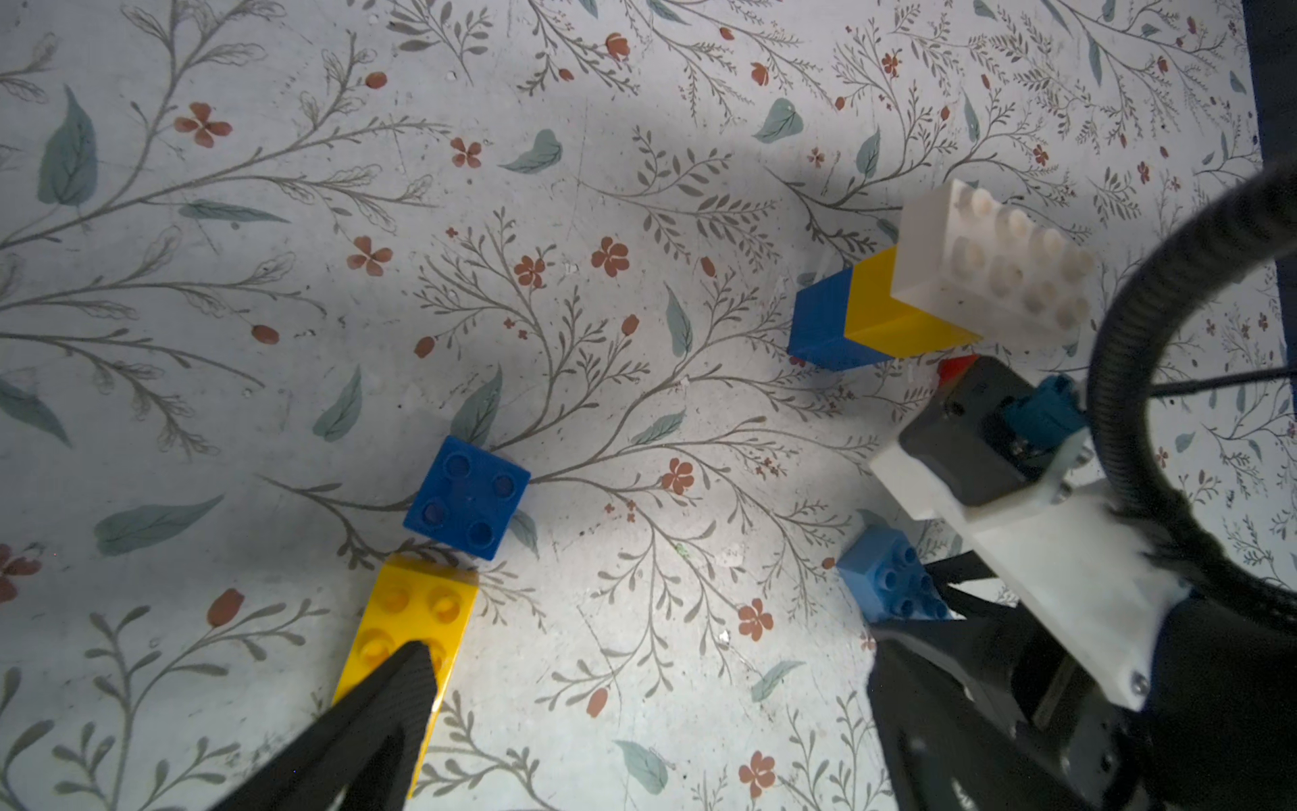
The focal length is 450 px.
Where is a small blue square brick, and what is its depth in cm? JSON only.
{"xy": [470, 494], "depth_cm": 15.7}
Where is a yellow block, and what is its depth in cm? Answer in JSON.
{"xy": [894, 328], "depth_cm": 17.9}
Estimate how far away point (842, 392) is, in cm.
23.9
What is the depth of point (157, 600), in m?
0.141
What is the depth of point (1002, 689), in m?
0.143
